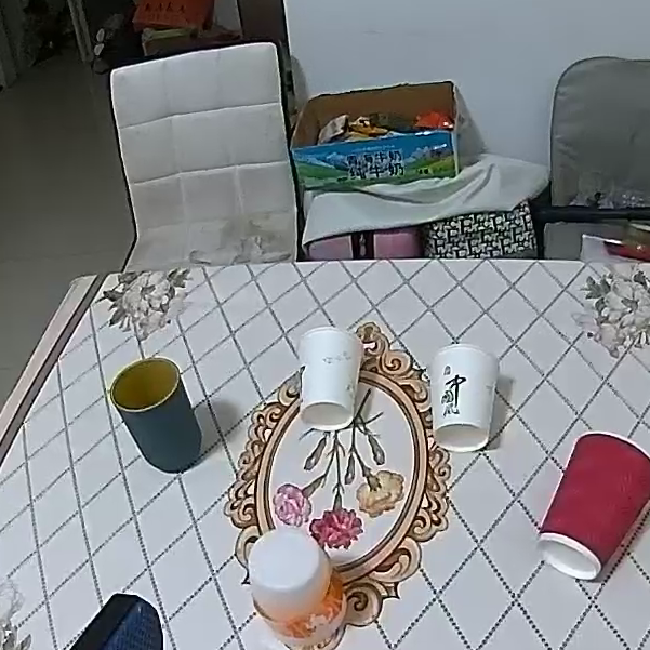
one word, left or right: which side of the dark green cup at [148, 394] is the red cup at [605, 491] on in the picture?

right

Vertically in the frame, which direction is the red cup at [605, 491] from the plain white paper cup at [467, 374]: down or up?

down

Locate the dark green cup at [148, 394] first; is the plain white paper cup at [467, 374] on its left or right side in the image?

right

The red cup at [605, 491] is where the cardboard box at [401, 155] has to end up. Which way does it move, left or right?

right

Imagine the robot picked up the plain white paper cup at [467, 374] and placed it at the cardboard box at [401, 155]. Would it have moved the object closer to the camera or farther from the camera?

farther

Moving the plain white paper cup at [467, 374] toward the cardboard box at [401, 155]: up or down, as seen in the picture?

up

Image-space vertical direction needed to move the cardboard box at [401, 155] onto the dark green cup at [148, 394]: up or down?

down

